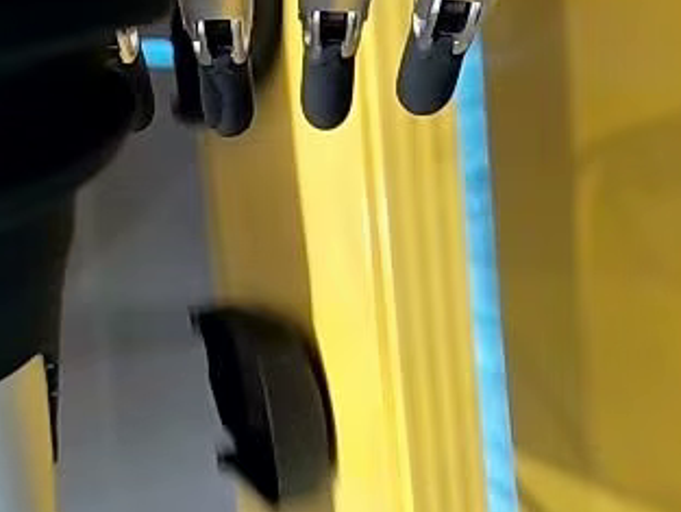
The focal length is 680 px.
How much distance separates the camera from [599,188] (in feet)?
2.17

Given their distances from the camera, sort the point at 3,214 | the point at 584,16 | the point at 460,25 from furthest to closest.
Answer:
1. the point at 584,16
2. the point at 460,25
3. the point at 3,214

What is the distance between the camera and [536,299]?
781 mm

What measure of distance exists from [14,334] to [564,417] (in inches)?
30.42

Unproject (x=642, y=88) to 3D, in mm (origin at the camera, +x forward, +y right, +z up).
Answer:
(594, 254, 142)

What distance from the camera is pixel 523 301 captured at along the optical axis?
2.638 feet

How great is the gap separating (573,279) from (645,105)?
19.7 cm

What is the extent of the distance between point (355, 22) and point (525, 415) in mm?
754

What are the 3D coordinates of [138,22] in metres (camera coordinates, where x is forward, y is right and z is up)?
(0.062, -0.019, 0.022)

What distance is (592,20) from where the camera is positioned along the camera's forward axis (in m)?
0.63

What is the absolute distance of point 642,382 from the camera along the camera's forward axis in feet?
2.15

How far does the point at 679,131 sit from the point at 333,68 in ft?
1.61

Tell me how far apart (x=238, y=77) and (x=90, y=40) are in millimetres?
107

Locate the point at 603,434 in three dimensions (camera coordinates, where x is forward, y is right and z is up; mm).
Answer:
(715, 262, -178)

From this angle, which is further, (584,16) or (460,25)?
(584,16)

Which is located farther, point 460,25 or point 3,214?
point 460,25

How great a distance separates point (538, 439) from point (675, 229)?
33.1cm

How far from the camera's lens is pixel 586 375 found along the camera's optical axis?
724 mm

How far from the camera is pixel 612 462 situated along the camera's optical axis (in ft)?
2.33

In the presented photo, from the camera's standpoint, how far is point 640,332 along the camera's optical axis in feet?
2.13

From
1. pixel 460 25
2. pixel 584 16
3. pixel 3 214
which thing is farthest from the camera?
pixel 584 16

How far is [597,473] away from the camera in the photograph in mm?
731
